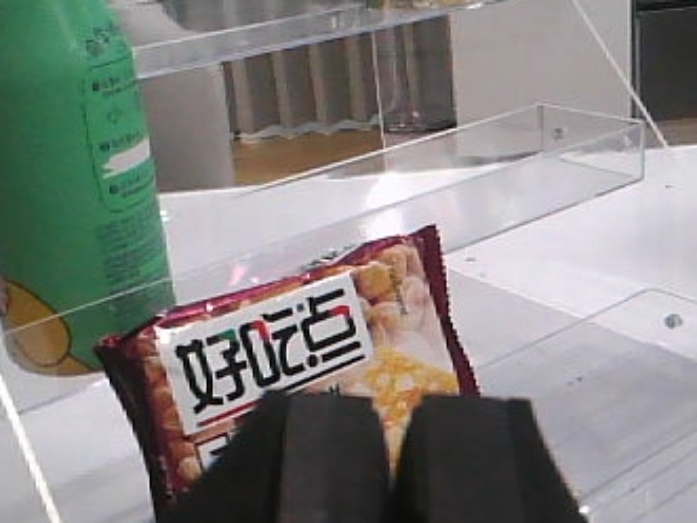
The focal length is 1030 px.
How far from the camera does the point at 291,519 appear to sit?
0.09m

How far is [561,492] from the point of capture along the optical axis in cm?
9.6

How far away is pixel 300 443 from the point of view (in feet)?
0.34

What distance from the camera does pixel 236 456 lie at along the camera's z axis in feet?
0.33

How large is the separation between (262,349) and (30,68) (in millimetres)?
122

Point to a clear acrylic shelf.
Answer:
[354, 176]

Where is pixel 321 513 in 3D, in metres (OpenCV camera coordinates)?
(-0.002, 0.022, 0.091)

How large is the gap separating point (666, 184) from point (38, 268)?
0.59m

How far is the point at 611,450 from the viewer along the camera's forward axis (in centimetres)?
48.2

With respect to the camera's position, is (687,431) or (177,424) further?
(687,431)

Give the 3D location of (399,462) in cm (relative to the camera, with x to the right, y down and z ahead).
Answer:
(0.5, 2.1, 10.6)

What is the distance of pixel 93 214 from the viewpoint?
369mm

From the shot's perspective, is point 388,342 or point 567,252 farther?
point 567,252

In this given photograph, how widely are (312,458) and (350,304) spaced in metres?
0.29

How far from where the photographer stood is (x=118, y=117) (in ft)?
1.20

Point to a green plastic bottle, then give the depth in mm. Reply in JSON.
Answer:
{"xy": [49, 91], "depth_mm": 350}

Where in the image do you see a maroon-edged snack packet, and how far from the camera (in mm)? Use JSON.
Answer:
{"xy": [295, 365], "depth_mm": 374}

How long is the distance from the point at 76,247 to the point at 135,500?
0.540ft

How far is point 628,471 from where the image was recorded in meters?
0.46

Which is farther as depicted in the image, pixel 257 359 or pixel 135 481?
pixel 135 481
